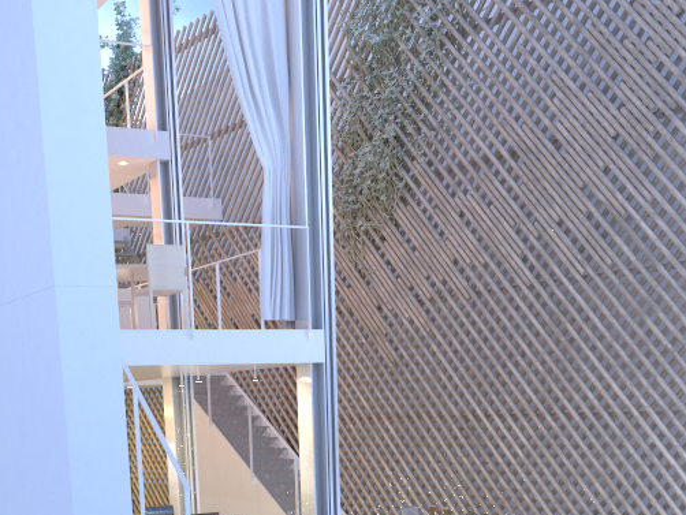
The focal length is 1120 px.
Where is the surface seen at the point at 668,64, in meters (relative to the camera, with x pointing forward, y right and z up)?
(6.67, 1.68, 0.91)

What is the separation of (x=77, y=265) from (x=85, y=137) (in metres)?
0.36

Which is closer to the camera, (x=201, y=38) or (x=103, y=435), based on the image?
(x=103, y=435)

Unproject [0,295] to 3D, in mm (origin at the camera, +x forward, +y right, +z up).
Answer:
(3963, -1152, -122)

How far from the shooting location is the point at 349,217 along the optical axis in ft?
28.7

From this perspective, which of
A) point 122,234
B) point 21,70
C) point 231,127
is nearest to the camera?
point 21,70

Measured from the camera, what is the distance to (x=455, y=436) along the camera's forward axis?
307 inches

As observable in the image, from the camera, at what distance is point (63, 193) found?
351 cm

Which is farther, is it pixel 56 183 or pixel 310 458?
pixel 310 458

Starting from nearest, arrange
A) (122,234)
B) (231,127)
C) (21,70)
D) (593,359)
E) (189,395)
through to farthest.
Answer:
(21,70)
(593,359)
(189,395)
(231,127)
(122,234)

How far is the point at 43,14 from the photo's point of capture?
355 centimetres

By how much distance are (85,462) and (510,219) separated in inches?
178

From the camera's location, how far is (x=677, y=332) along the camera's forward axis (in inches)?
253

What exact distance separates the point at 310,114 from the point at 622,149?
1810mm

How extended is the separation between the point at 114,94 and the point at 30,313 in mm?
8231

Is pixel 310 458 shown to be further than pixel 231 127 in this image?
No

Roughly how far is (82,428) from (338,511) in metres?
2.81

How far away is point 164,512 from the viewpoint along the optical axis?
7.14m

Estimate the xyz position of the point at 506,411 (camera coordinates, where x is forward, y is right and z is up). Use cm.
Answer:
(737, 105, -95)

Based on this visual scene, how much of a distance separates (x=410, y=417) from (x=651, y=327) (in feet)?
7.21

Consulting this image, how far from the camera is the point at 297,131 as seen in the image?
6.22 metres

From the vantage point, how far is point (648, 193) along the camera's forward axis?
6.69m

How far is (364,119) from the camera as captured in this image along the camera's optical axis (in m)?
8.68
